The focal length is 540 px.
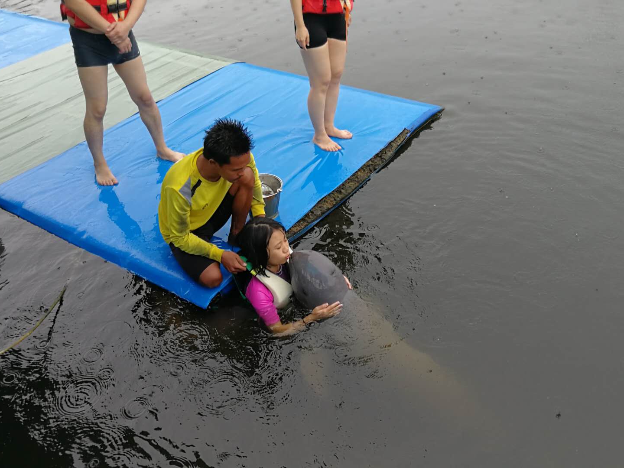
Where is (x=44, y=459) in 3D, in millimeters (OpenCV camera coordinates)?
(-1407, 1185, 2818)

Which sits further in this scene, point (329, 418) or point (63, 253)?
point (63, 253)

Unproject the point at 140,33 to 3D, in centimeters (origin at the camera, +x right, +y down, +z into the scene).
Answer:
(-257, -301, 804)

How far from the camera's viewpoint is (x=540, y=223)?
13.7 ft

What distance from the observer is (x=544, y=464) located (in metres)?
2.71

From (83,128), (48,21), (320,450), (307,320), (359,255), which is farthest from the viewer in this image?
(48,21)

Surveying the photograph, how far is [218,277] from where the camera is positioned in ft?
11.6

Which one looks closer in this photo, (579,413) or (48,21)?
(579,413)

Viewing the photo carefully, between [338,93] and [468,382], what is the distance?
308cm

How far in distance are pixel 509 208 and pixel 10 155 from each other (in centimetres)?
444

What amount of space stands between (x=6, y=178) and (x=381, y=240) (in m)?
3.27

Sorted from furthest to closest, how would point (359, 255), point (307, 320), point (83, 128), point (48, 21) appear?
point (48, 21) > point (83, 128) > point (359, 255) > point (307, 320)

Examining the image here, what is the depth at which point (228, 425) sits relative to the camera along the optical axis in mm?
2951

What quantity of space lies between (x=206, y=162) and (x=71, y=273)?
1.51 metres

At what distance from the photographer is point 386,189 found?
15.4 feet

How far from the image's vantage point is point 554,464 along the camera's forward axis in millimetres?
2708

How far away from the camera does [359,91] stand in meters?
5.82

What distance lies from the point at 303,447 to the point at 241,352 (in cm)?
76

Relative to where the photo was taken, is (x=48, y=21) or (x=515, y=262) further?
(x=48, y=21)

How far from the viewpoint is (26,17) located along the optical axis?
800 centimetres

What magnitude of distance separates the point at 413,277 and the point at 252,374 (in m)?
1.33

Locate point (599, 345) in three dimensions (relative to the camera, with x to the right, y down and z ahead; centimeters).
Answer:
(174, 67, 328)

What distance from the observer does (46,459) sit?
9.25 ft
